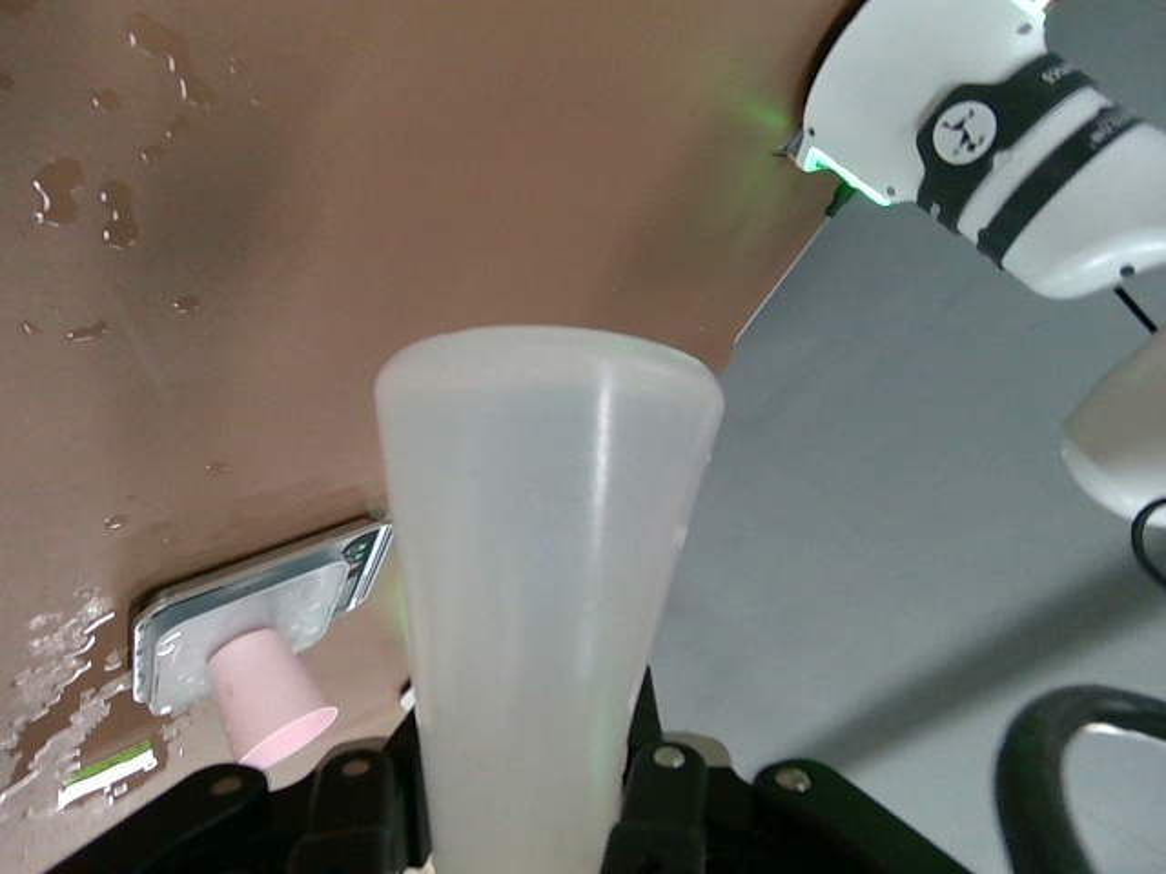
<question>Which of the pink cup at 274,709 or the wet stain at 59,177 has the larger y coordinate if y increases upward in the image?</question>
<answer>the wet stain</answer>
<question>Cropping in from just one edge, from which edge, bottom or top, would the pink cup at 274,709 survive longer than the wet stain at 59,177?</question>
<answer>top</answer>
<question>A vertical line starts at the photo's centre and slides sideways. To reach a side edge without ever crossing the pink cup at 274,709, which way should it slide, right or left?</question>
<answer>right</answer>
